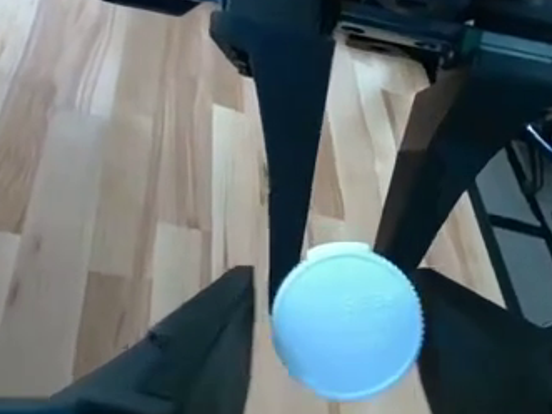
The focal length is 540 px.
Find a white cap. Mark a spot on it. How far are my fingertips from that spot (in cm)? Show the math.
Where the fingertips would meet: at (342, 294), depth ≈ 11.0 cm
White cap: at (347, 319), depth ≈ 9.3 cm
Ahead = object depth - fingertip depth = 9.3 - 11.0 = -1.7 cm
Right of the fingertips ≈ -0.1 cm
Down from the fingertips ≈ 0.2 cm
Total distance = √(ahead² + right² + down²) = √((-1.7)² + (-0.1)² + 0.2²) = 1.7 cm
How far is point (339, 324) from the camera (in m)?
0.09
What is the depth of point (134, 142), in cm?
43.7
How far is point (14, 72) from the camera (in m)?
0.42
